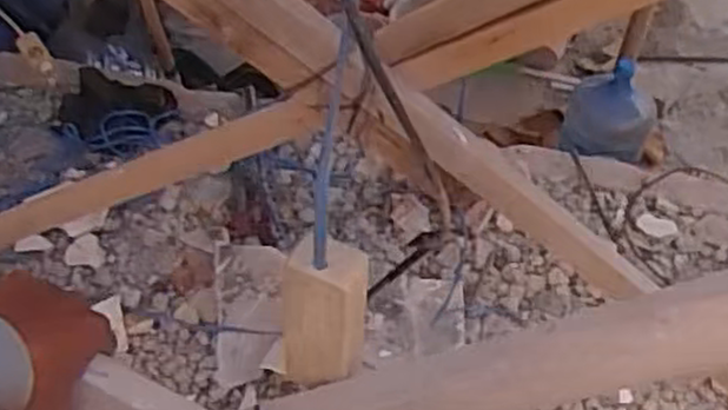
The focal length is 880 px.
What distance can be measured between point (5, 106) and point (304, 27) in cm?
126.0

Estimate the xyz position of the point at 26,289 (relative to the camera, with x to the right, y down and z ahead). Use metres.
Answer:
(-0.239, 0.060, 0.631)

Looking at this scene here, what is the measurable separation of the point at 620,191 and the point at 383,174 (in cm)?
56.3

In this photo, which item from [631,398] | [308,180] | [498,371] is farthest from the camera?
[308,180]

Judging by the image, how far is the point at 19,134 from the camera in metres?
1.99

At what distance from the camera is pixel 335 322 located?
2.177 feet

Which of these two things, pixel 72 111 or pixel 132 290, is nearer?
pixel 132 290

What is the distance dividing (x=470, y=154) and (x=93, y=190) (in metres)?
0.55

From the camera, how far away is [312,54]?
103.4 cm

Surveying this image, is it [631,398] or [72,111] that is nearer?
[631,398]

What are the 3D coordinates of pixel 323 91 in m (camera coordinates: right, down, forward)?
(-0.050, -0.139, 1.073)

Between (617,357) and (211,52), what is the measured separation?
2.14m

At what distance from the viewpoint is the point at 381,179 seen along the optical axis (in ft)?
6.68

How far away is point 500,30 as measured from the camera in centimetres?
101.5

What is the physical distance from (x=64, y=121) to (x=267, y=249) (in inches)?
23.96

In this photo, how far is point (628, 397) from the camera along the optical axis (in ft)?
5.39

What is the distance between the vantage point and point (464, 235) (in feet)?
6.23

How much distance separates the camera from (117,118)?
2.01 metres

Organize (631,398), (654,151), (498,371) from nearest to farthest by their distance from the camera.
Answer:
(498,371) < (631,398) < (654,151)

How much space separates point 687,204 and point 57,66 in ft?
4.89

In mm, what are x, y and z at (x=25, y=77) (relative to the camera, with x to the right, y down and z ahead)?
(-783, -296, 2053)

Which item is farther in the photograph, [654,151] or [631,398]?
[654,151]

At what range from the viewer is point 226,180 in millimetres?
1976
